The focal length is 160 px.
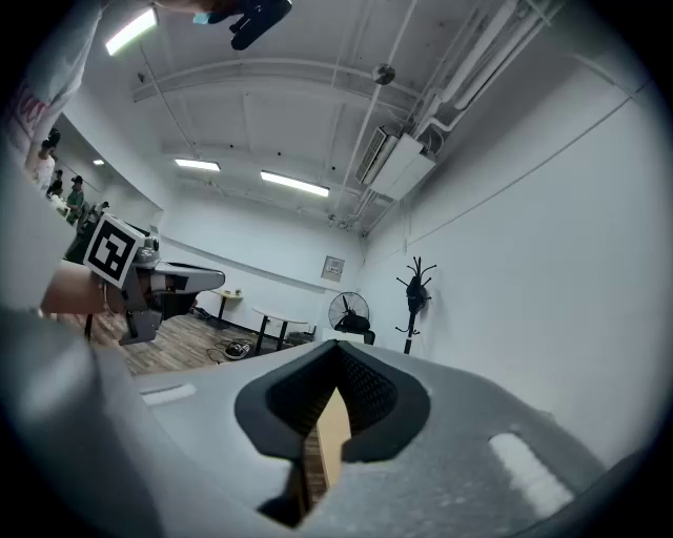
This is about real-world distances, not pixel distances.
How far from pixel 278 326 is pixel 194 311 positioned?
1.900 meters

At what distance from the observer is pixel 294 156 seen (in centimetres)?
239.1

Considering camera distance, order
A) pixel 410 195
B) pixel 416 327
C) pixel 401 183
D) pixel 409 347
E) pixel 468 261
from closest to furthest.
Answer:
1. pixel 468 261
2. pixel 409 347
3. pixel 416 327
4. pixel 401 183
5. pixel 410 195

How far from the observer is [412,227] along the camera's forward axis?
6.606ft

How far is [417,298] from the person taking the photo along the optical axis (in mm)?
1261

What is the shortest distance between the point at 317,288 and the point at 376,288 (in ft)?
4.572

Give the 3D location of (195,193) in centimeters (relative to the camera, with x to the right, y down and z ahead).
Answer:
(-375.2, -187.7, 316.8)

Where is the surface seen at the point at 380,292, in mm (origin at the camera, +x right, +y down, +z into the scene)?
(676, 439, 2434)

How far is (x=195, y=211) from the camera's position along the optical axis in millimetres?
3104

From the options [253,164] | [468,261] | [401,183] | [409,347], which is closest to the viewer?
[468,261]

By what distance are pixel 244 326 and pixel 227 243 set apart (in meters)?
1.877

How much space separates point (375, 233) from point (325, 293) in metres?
1.698

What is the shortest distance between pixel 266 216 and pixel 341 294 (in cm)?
246.9

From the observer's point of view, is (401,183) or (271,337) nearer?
(401,183)

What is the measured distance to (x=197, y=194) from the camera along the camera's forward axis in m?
3.176

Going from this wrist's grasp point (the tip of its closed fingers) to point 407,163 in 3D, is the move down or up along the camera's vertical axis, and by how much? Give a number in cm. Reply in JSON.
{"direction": "up", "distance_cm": 121.2}

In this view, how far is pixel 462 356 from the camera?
847mm

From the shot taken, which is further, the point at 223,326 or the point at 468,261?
the point at 223,326

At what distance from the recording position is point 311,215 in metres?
3.620

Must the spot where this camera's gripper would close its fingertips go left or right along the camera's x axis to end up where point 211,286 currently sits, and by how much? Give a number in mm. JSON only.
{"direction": "left", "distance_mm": 169}

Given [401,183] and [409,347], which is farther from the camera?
[401,183]

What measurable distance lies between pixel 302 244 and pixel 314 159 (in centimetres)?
177.9

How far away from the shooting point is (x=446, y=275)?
4.068ft

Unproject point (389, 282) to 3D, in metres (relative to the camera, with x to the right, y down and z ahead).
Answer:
(0.766, 0.254, 2.252)

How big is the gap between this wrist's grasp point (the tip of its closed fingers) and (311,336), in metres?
3.379

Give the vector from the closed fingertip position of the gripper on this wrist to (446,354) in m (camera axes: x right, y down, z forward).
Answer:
(0.841, 0.635, 0.875)

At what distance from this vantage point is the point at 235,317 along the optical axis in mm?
2997
